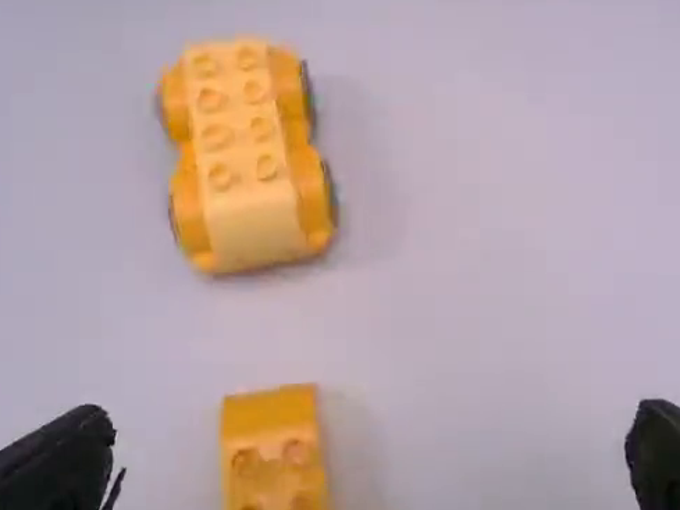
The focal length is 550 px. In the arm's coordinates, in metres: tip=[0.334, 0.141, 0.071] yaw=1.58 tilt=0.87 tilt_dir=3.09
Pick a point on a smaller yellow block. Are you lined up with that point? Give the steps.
Smaller yellow block: at (276, 473)
Spot straight below the gripper: (354, 457)
Offset right in the image ≈ -0.024 m
Offset up in the image ≈ -0.006 m
Image right, in the arm's axes = (cos(yaw), sin(yaw)) = (cos(1.58), sin(1.58)) = (-0.009, 1.000)
Image up, in the arm's axes = (-sin(yaw), cos(yaw)) = (-1.000, -0.009)
Move = offset right × image right + offset up × image up = -0.024 × (-0.009, 1.000) + (-0.006) × (-1.000, -0.009) = (0.006, -0.024) m
Target = tip + move = (0.334, 0.141) + (0.006, -0.024) = (0.340, 0.117) m
Distance to move = √(0.006² + (-0.024)²) = 0.025 m
Lined up (within 0.02 m)? 0.025 ≥ 0.02, so no
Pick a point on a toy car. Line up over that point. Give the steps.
Toy car: at (246, 150)
Spot straight below the gripper: (354, 457)
Offset right in the image ≈ -0.041 m
Offset up in the image ≈ 0.102 m
Image right, in the arm's axes = (cos(yaw), sin(yaw)) = (cos(1.58), sin(1.58)) = (-0.009, 1.000)
Image up, in the arm's axes = (-sin(yaw), cos(yaw)) = (-1.000, -0.009)
Move = offset right × image right + offset up × image up = -0.041 × (-0.009, 1.000) + 0.102 × (-1.000, -0.009) = (-0.102, -0.042) m
Target = tip + move = (0.334, 0.141) + (-0.102, -0.042) = (0.232, 0.099) m
Distance to move = √((-0.102)² + (-0.042)²) = 0.110 m
Lined up already (within 0.02 m)? 0.110 ≥ 0.02, so no
